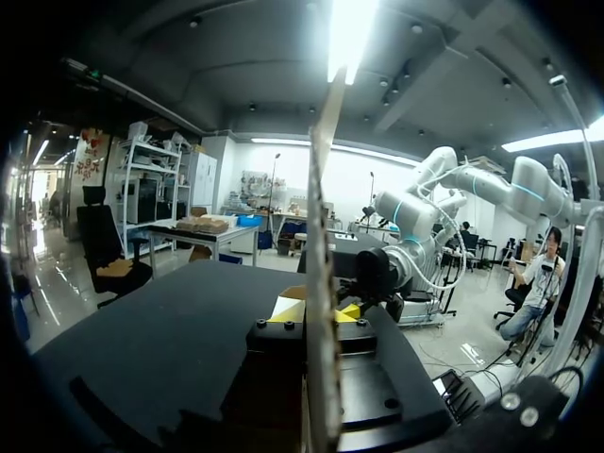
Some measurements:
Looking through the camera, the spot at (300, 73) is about 256 centimeters away.
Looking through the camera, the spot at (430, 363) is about 109 centimeters away.
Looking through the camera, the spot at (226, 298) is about 47 centimeters away.
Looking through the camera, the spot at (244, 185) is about 471 centimeters away.
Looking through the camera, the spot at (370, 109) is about 356 centimeters away.
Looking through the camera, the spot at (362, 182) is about 474 centimeters away.
